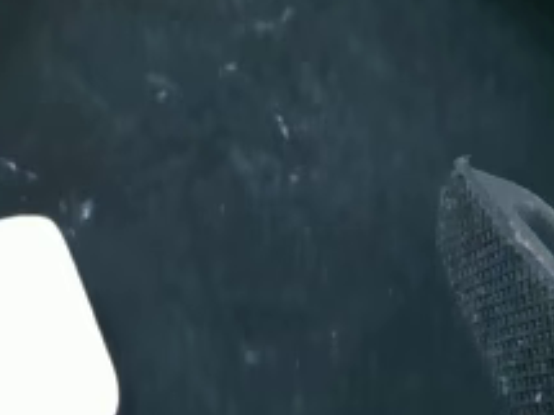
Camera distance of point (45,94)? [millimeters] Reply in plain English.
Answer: The estimated depth of point (45,94) from the camera is 348 mm.
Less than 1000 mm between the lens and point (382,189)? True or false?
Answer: True
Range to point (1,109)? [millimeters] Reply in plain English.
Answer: The depth at point (1,109) is 337 mm.
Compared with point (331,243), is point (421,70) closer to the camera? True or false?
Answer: False
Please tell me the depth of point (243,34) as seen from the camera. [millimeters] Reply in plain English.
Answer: The z-distance from the camera to point (243,34) is 400 mm.
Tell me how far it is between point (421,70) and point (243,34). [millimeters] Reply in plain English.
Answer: The segment joining point (421,70) and point (243,34) has a length of 89 mm.
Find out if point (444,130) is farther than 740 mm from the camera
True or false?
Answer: False
